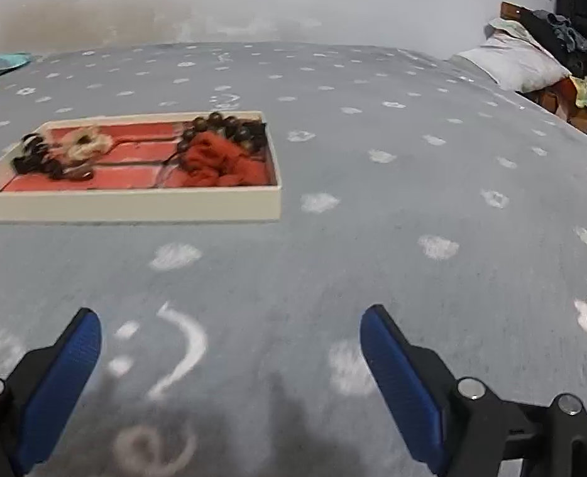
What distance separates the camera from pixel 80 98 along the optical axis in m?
0.70

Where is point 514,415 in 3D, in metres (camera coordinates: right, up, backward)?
(0.052, -0.041, -0.072)

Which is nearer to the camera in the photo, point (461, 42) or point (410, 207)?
point (410, 207)

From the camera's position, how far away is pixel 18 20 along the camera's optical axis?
117.2 cm

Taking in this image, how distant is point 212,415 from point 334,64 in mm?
1065

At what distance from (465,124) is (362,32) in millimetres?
1051

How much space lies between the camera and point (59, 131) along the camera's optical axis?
482 mm

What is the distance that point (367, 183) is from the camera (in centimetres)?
42.1

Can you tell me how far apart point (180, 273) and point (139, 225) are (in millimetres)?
84

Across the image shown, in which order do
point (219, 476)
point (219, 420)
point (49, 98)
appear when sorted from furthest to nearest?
point (49, 98)
point (219, 420)
point (219, 476)

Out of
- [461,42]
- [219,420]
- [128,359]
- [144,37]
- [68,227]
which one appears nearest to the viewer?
[219,420]

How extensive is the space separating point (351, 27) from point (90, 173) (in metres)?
1.43

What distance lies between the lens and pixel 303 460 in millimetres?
166

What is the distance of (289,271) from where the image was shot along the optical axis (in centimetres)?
28.6

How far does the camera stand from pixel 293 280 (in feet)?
0.91

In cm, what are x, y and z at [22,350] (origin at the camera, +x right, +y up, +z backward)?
(-16.4, -7.5, -19.0)

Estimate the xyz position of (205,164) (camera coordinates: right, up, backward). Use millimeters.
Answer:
(-83, 70, -357)

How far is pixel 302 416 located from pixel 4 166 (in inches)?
17.05

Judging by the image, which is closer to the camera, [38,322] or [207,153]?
[38,322]

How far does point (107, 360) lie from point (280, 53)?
3.909 feet

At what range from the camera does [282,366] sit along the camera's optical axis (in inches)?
8.38

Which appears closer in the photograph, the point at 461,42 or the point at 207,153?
the point at 207,153

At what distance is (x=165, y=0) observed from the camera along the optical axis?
1.28 meters
